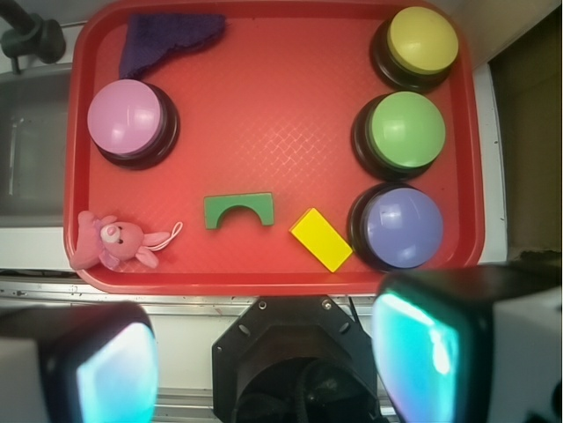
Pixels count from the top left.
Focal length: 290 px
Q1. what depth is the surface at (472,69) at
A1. 11.5 inches

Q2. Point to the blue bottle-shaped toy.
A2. can't see any blue bottle-shaped toy

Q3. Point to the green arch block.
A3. (238,201)

